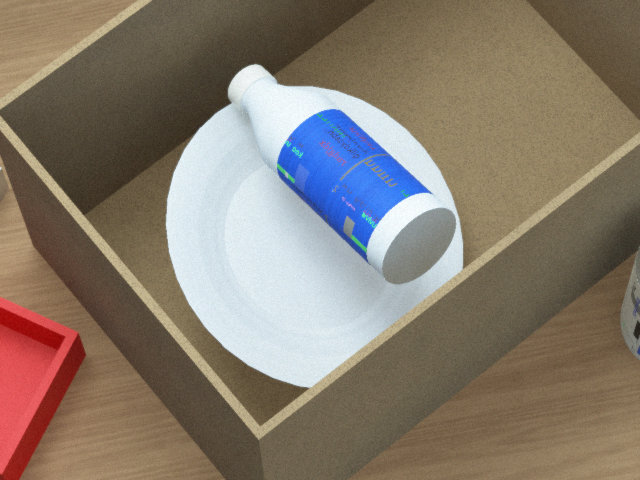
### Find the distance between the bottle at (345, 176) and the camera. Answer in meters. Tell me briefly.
Looks like 1.46 meters.

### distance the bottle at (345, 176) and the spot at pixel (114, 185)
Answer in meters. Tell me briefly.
They're about 0.23 meters apart.

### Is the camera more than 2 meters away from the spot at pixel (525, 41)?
No

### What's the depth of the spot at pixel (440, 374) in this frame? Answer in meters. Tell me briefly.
1.51 meters, roughly.

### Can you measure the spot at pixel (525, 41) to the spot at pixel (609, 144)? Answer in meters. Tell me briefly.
Looks like 0.10 meters.

